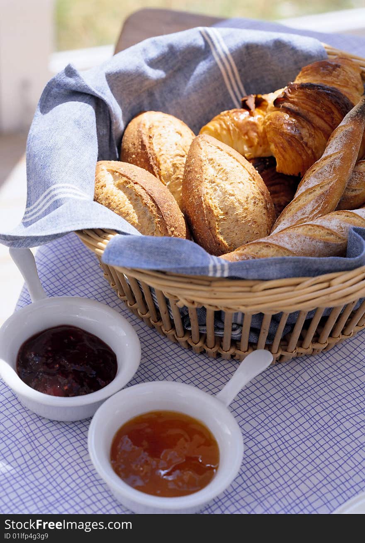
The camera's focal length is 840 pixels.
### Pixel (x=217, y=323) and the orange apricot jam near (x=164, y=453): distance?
Approx. 95 mm.

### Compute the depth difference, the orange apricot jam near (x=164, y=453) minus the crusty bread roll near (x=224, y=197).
Approx. -115 mm.

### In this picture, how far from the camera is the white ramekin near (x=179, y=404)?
Approx. 489 mm.

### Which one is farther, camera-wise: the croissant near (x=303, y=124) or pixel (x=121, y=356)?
The croissant near (x=303, y=124).

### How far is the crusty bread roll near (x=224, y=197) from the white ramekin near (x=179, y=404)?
Approx. 163 mm.

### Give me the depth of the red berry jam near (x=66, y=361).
Approx. 506 mm.

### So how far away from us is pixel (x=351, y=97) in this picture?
Approx. 650 mm.

